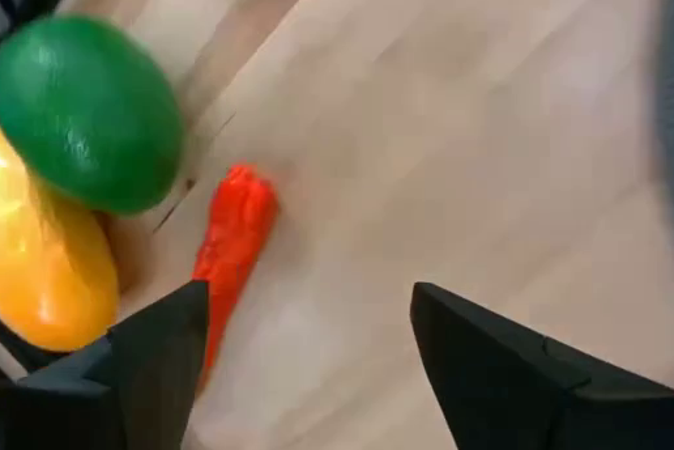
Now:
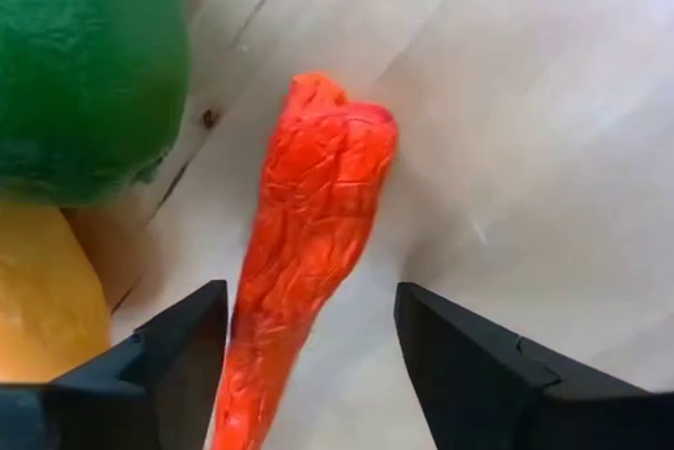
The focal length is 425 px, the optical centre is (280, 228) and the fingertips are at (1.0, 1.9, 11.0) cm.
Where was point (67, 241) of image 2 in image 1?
[104, 246]
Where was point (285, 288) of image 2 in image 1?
[216, 267]
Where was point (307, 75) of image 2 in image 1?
[236, 166]
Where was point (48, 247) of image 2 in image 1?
[97, 243]
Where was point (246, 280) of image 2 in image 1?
[199, 265]
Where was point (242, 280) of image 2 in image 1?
[196, 266]
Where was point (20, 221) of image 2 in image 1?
[85, 227]
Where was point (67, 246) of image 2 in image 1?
[105, 245]
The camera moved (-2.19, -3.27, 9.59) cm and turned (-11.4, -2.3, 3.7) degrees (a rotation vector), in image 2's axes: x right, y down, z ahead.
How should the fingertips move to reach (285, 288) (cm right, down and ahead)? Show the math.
Match in image 1: (216, 267)
Lens distortion: small
With the camera's turn undone = (216, 267) rotated by (11.4, 2.3, -3.7) degrees = (233, 186)
Disparity in y = 186 - 288 = -102 px
Pixels from centre = 186 - 228 = -42 px
Depth = (focal length * move down - pixels from centre * move ahead) / disparity = (425 * (-3.27) - (-42) * 9.59) / (-102) = (-1389.75 - (-402.78)) / (-102) = -986.97 / (-102) = 9.7 cm
Right of the camera = (x - centre x) * depth / focal length = (285 - 280) * 9.7 / 425 = 0.1 cm
Down from the camera = (y - centre y) * depth / focal length = (288 - 228) * 9.7 / 425 = 1.4 cm
Offset = (right, down, depth) - fingertips = (0.1, 1.4, 9.7) - (1.0, 1.9, 11.0) = (-0.9, -0.5, -1.3) cm
Is that point where the fingertips would close? yes
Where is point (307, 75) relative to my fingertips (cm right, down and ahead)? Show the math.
Match in image 1: (236, 166)
Lens distortion: small
With the camera's turn undone = (236, 166) rotated by (11.4, 2.3, -3.7) degrees = (245, 79)
Disparity in x = 245 - 307 = -62 px
Pixels from centre = 245 - 280 = -35 px
Depth = (focal length * move right - pixels from centre * move ahead) / disparity = (425 * (-2.19) - (-35) * 9.59) / (-62) = (-930.75 - (-335.65)) / (-62) = -595.1 / (-62) = 9.6 cm
Right of the camera = (x - centre x) * depth / focal length = (307 - 280) * 9.6 / 425 = 0.6 cm
Down from the camera = (y - centre y) * depth / focal length = (75 - 228) * 9.6 / 425 = -3.5 cm
Offset = (right, down, depth) - fingertips = (0.6, -3.5, 9.6) - (1.0, 1.9, 11.0) = (-0.4, -5.4, -1.4) cm
Is that point where the fingertips would close? no
